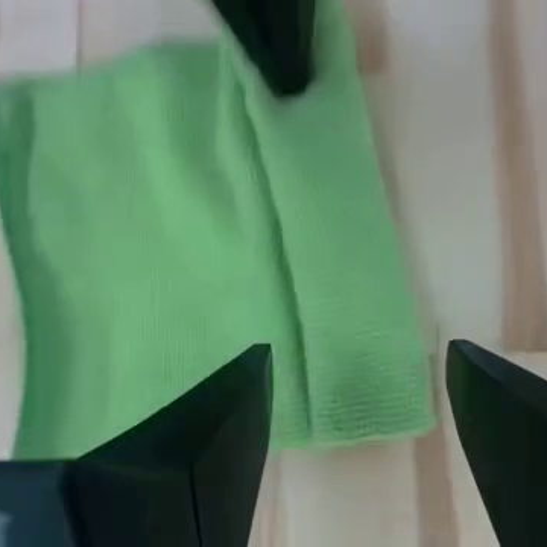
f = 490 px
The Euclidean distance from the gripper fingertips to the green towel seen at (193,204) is ten centimetres.
